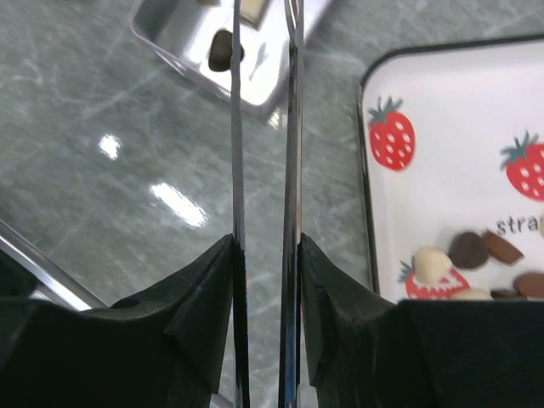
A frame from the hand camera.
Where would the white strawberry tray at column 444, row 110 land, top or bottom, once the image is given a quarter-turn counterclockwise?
top

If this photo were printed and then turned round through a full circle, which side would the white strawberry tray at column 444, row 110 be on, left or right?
right

